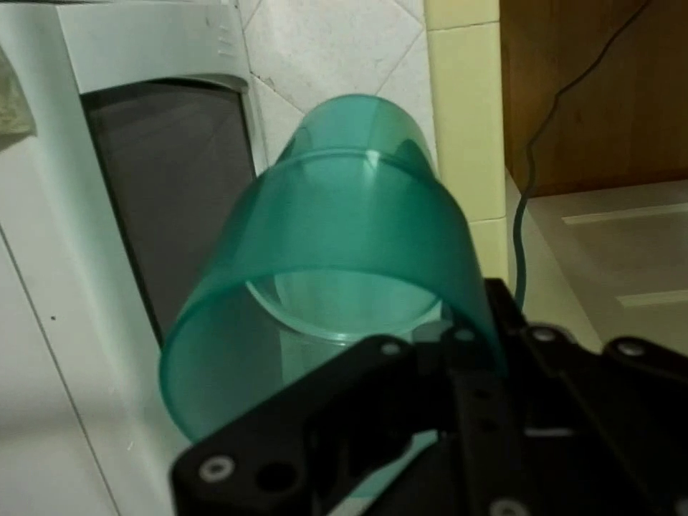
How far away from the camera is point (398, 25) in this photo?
15.32 inches

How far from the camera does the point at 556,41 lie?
44.56 inches

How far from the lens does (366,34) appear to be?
39.5 centimetres

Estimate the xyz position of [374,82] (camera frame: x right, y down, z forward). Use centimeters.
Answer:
(2.4, -13.7, 40.8)

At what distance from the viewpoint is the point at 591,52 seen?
1.13 m

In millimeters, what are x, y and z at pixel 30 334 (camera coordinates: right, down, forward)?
(-125, 31, 219)

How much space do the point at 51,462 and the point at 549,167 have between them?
124.1 centimetres

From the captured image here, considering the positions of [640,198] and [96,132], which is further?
[640,198]

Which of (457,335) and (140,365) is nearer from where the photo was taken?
(457,335)

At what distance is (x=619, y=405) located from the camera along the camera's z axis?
9.2 centimetres

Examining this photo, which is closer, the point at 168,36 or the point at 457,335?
the point at 457,335

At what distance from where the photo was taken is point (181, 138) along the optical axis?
0.32m

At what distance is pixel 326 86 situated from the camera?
1.360 feet

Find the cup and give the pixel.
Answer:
[351,216]

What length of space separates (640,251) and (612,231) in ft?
0.35

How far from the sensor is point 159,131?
0.29 meters

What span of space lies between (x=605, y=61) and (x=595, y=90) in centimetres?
6.4

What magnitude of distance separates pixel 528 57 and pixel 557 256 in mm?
467
